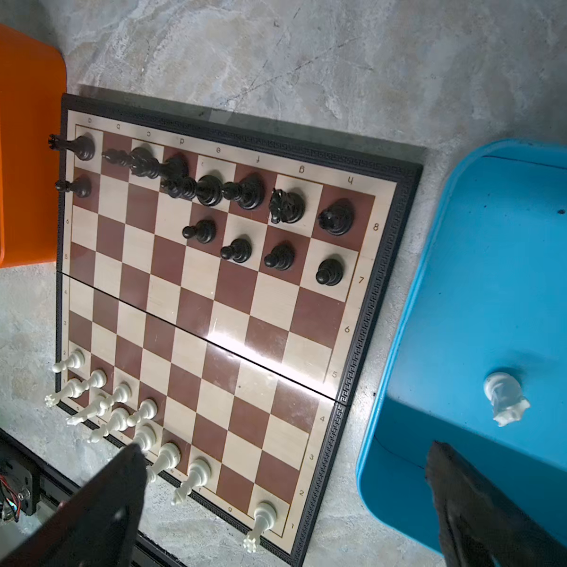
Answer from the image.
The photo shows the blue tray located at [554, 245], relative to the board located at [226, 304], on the right.
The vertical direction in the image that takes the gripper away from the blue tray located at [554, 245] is down.
